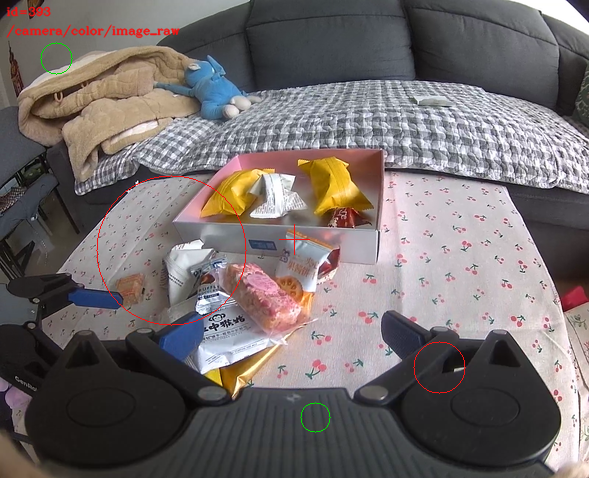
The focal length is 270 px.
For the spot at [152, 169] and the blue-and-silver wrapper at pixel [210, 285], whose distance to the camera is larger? the spot at [152, 169]
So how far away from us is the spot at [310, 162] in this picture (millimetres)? 381 mm
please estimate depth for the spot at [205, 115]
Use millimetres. 739 mm
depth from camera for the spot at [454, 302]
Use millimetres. 225 mm
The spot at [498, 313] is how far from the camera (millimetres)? 202 mm
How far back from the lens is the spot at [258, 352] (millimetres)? 218 mm
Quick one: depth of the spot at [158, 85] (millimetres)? 832 mm
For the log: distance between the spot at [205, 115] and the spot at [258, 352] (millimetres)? 759 mm
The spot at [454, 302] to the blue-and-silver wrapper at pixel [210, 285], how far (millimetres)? 230 mm
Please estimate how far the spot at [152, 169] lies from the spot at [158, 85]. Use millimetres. 531 mm
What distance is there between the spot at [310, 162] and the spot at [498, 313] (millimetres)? 310 mm
